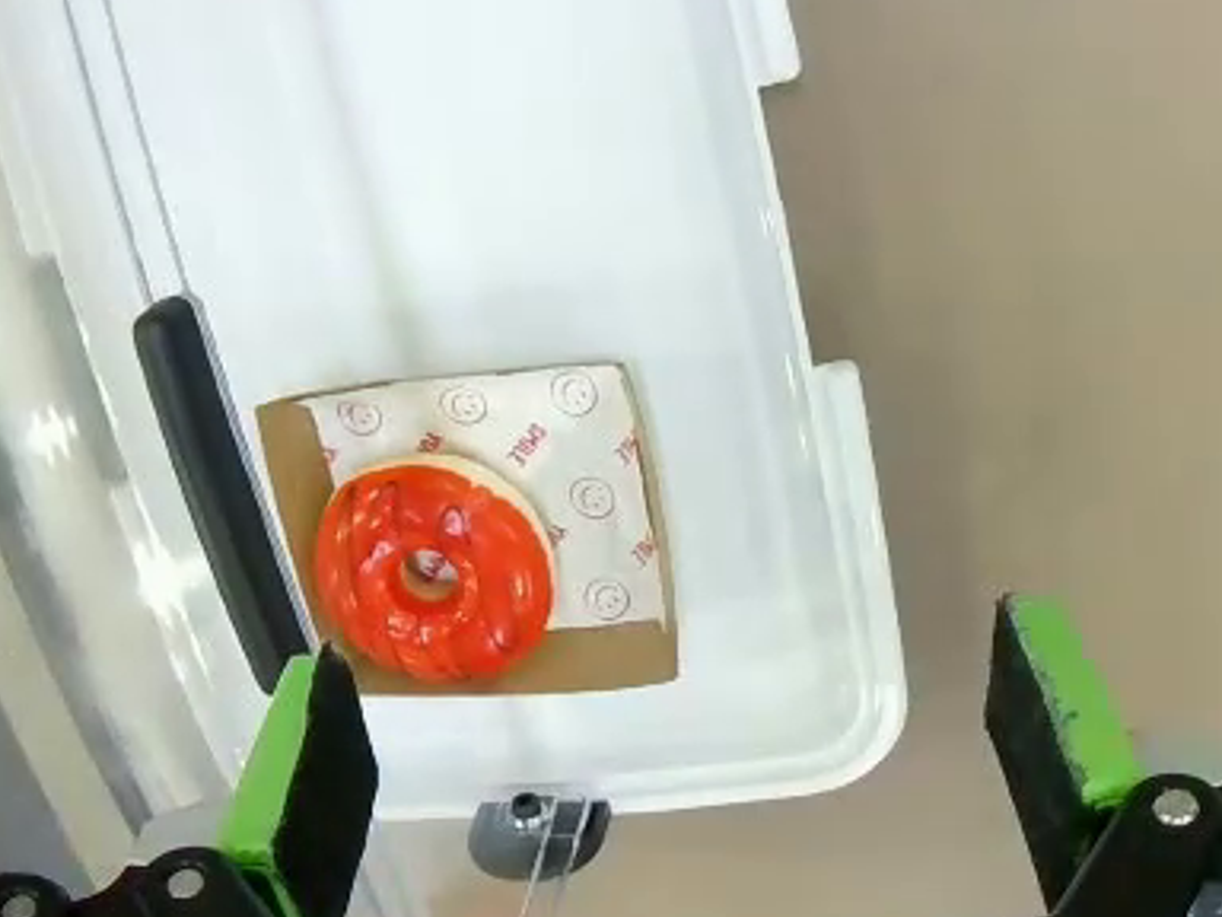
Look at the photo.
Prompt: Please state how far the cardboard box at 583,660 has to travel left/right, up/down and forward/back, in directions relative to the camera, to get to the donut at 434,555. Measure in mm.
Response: 56 mm left, 46 mm up and 18 mm back.

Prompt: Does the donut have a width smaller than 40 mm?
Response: No.

